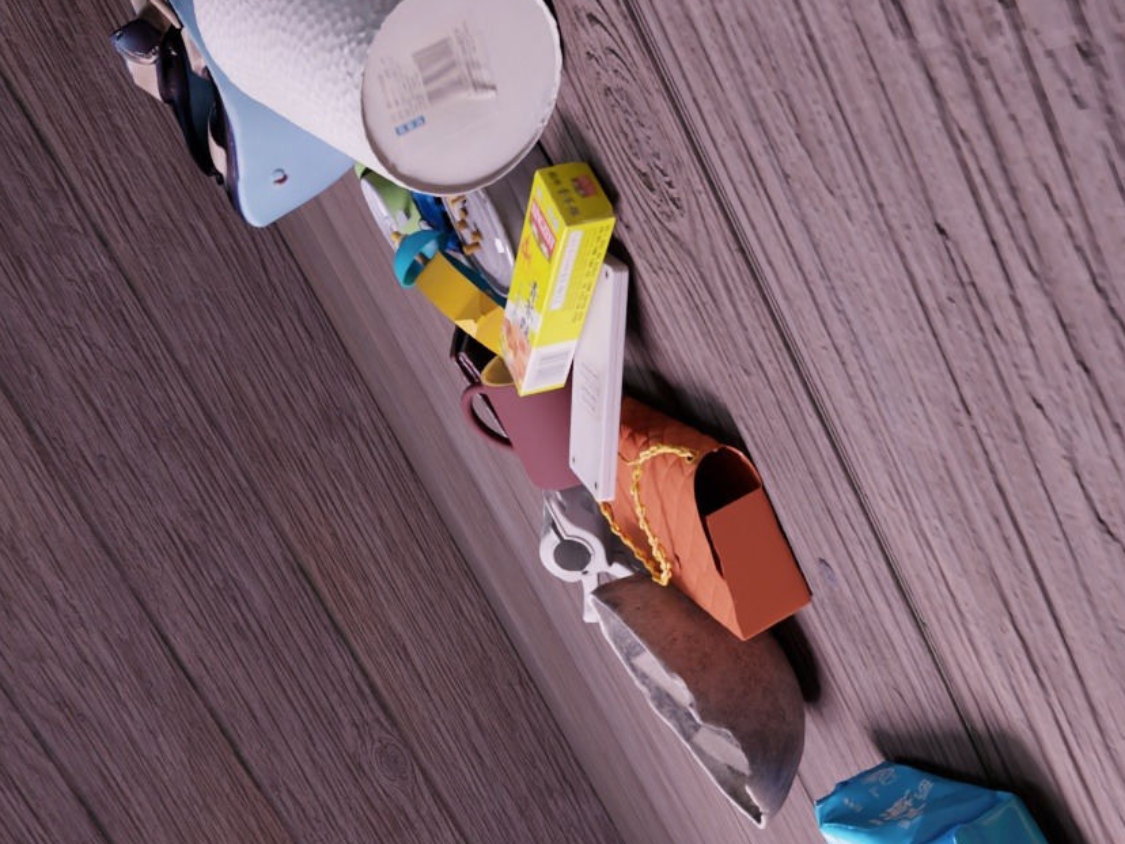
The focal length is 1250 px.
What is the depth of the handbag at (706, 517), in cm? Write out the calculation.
Opposite edges: (623, 397), (801, 610)
Real size across the line of sight ≈ 16.1 cm
Apparent size = √((801 - 623)² + (610 - 397)²) = 278 px
Depth = focal length · real size / apparent size = 1250 · 16.1 / 278 = 72.4 cm
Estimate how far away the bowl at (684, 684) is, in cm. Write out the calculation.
Opposite edges: (593, 589), (779, 811)
Real size across the line of sight ≈ 18.2 cm
Apparent size = √((779 - 593)² + (811 - 589)²) = 290 px
Depth = focal length · real size / apparent size = 1250 · 18.2 / 290 = 78.4 cm
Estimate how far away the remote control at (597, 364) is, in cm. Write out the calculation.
Opposite edges: (608, 257), (594, 499)
Real size across the line of sight ≈ 13.4 cm
Apparent size = √((608 - 594)² + (499 - 257)²) = 242 px
Depth = focal length · real size / apparent size = 1250 · 13.4 / 242 = 69.2 cm
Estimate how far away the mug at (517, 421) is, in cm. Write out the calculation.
Opposite edges: (474, 382), (581, 483)
Real size across the line of sight ≈ 9.9 cm
Apparent size = √((581 - 474)² + (483 - 382)²) = 147 px
Depth = focal length · real size / apparent size = 1250 · 9.9 / 147 = 84.2 cm
